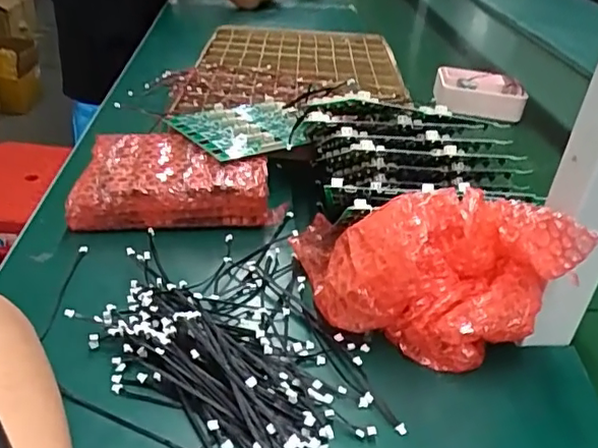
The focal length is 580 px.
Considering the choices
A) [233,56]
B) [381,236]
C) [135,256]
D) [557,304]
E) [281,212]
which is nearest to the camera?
[381,236]

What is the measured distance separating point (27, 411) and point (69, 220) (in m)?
0.246

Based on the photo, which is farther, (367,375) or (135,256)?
(135,256)

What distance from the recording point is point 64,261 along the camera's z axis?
1.557ft

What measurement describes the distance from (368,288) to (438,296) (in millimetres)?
51

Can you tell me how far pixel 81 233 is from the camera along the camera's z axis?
0.502 meters

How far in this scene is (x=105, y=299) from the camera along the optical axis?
1.364ft

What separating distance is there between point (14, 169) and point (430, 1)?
5.248 feet

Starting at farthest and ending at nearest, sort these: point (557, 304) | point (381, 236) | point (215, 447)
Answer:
point (557, 304)
point (381, 236)
point (215, 447)

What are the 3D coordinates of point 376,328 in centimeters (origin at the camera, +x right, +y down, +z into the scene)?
(5.4, 7.3, 40.0)

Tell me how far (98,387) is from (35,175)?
2.733 ft

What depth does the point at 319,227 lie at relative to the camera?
49.5cm

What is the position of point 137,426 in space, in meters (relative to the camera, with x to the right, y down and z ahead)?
(-0.098, 0.122, 0.349)

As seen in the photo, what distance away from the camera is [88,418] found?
35.0cm

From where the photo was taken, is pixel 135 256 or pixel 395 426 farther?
pixel 135 256

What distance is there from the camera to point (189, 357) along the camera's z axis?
37.6 centimetres

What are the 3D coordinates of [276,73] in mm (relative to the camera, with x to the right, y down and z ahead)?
(-31, -201, 771)

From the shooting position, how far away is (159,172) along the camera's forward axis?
0.517 metres

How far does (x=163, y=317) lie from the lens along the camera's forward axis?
40.4 cm

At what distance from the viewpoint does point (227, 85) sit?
75.5cm

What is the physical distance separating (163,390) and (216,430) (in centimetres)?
4.7

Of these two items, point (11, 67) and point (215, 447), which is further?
point (11, 67)

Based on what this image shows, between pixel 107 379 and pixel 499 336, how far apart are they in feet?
0.855
